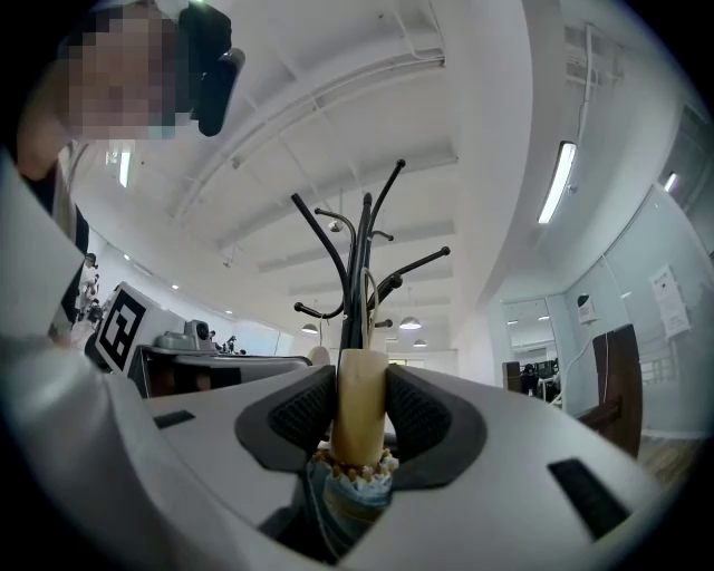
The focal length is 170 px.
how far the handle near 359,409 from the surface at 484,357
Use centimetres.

Close to 380.1 cm.

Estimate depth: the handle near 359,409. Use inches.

It's 3.6 in away.

